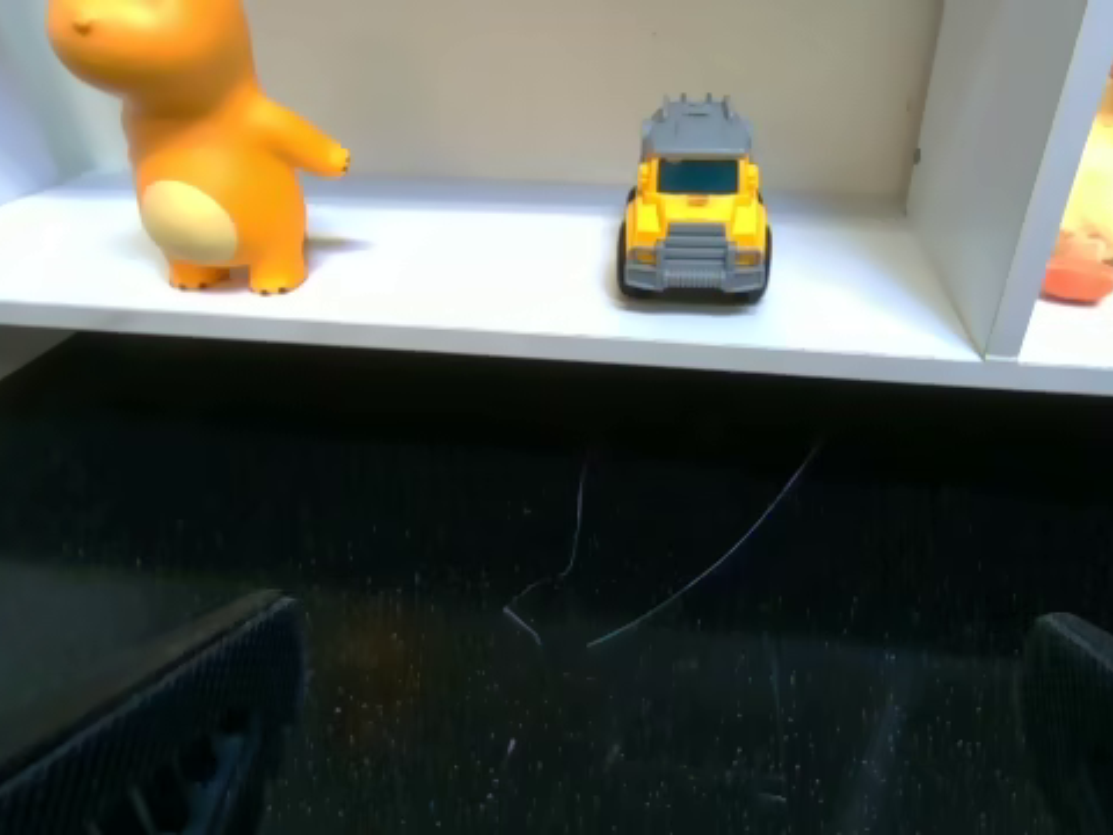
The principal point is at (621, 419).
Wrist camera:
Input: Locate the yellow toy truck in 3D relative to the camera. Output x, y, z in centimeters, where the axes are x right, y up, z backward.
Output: 2.9, 7.3, -29.0
